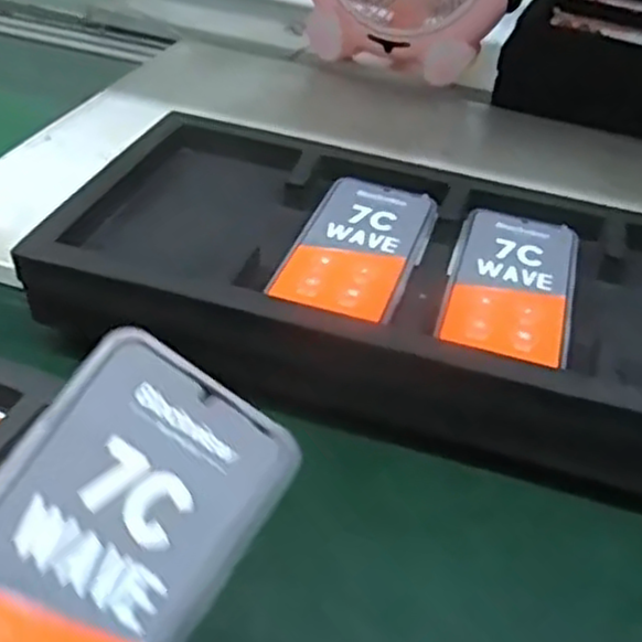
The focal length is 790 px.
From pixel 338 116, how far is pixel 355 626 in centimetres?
61.9

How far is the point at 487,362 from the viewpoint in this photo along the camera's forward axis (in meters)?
0.438

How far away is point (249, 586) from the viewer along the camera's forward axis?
394 millimetres

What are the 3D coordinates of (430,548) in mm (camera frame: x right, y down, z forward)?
(59, 123, 422)

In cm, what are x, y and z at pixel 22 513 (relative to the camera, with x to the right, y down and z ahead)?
(-9.8, 6.3, 26.0)

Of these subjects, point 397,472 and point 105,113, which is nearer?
point 397,472

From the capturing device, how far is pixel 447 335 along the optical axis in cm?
46.0

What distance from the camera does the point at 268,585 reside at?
0.395m

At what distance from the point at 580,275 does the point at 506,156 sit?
358mm

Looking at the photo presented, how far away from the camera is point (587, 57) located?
81.2 centimetres

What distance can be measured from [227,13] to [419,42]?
1.122 feet

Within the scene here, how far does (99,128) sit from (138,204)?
22.5 cm

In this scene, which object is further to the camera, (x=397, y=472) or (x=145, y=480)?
(x=397, y=472)

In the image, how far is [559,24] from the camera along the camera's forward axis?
0.809 m

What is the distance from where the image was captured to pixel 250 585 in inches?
15.53

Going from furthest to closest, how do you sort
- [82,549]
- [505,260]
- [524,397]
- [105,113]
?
[105,113]
[505,260]
[524,397]
[82,549]

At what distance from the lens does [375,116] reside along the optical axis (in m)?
0.888

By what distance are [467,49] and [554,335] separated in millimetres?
505

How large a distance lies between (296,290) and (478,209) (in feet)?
0.541

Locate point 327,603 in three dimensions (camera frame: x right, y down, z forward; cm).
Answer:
(0.3, 14.3, 39.5)

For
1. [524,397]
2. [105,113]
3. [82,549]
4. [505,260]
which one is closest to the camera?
[82,549]

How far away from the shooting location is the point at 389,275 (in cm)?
50.5

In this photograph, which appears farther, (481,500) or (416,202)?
(416,202)
